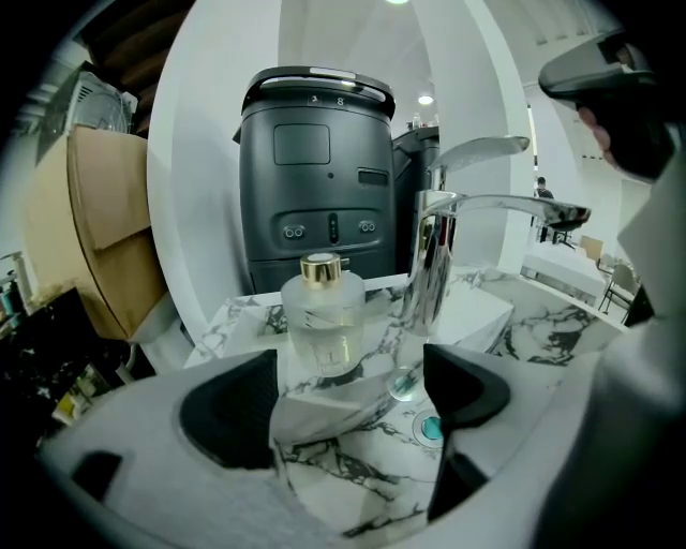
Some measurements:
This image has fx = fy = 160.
Operator: Would you say the spot at pixel (x=419, y=296) or the tall dark grey appliance at (x=316, y=177) is farther from the camera?
Robot: The tall dark grey appliance at (x=316, y=177).
Operator: camera distance: the spot at pixel (x=219, y=287) less than the chrome tap at (x=446, y=230)? Yes or no?
Robot: No.
Operator: please estimate depth for the spot at pixel (x=389, y=227)
Roughly is fine.
Robot: 566mm.
